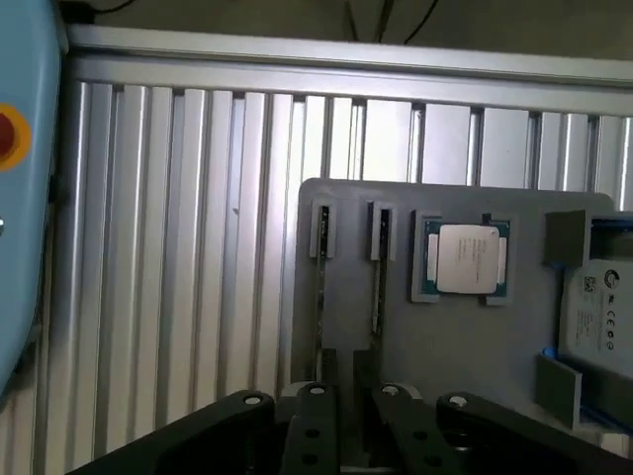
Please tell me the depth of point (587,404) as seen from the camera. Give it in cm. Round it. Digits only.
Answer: 22
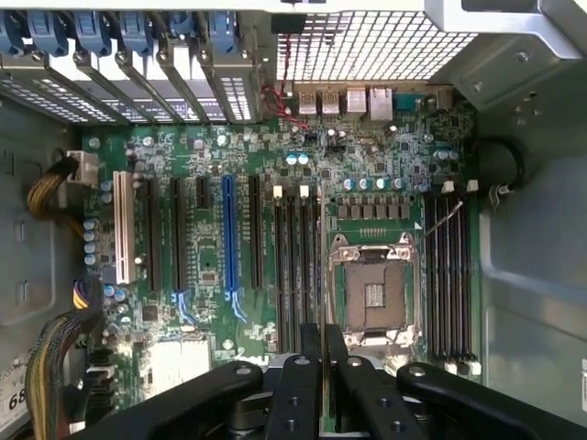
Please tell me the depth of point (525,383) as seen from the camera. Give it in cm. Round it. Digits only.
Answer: 25
